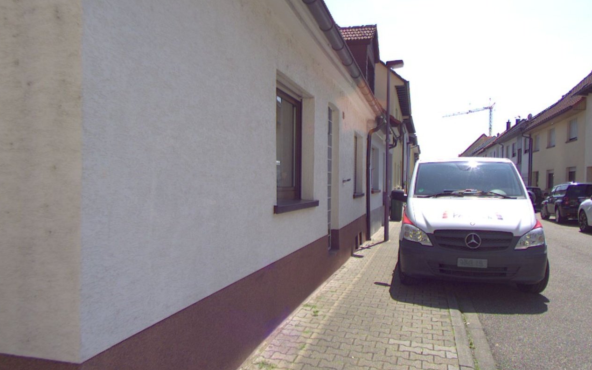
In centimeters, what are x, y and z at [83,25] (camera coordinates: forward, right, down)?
(197, -91, -66)

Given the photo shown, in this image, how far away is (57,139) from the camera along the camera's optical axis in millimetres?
2006

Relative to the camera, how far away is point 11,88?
2.06 m

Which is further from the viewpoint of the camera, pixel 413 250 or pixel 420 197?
pixel 420 197

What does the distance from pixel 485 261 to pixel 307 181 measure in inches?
95.9

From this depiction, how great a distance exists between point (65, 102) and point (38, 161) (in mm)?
283

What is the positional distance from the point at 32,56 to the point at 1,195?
621mm

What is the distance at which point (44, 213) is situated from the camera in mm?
2012

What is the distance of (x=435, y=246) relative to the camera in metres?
6.00

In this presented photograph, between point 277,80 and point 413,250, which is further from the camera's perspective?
point 413,250

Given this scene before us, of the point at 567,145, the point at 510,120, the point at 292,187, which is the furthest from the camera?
the point at 510,120

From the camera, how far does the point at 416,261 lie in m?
6.04

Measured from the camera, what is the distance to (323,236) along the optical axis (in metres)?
6.62

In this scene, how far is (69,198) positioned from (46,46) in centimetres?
65

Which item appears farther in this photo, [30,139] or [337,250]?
[337,250]

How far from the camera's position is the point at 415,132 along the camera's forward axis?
140 feet

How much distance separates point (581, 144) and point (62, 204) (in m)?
29.5

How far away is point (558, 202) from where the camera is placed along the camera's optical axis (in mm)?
19190

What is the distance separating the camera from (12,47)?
205 centimetres

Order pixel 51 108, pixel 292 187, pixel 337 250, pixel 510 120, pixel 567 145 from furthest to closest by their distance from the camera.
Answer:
pixel 510 120 > pixel 567 145 > pixel 337 250 > pixel 292 187 > pixel 51 108

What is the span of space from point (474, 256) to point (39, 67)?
5.25m

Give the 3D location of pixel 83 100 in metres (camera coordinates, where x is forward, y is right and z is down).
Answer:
(2.00, -0.92, -0.35)

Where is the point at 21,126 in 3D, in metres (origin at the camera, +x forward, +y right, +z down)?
(2.03, -1.22, -0.25)
